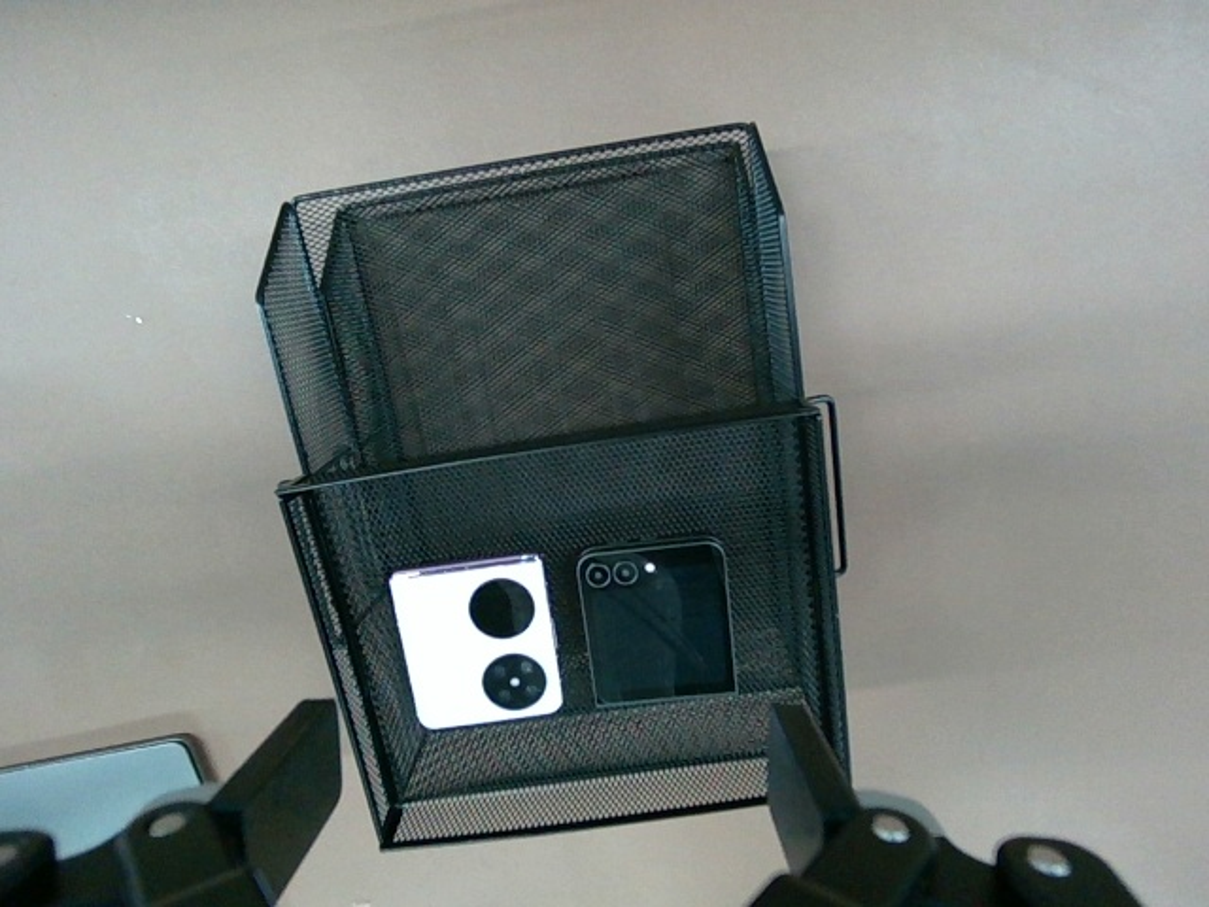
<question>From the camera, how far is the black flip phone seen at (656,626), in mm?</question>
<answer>354 millimetres</answer>
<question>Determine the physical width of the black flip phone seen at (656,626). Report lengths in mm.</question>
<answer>69 millimetres</answer>
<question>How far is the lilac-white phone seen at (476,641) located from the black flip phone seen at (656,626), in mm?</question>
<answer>88 millimetres</answer>
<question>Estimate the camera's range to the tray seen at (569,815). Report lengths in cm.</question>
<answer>37.9 centimetres</answer>
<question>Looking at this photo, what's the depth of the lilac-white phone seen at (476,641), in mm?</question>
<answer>355 millimetres</answer>
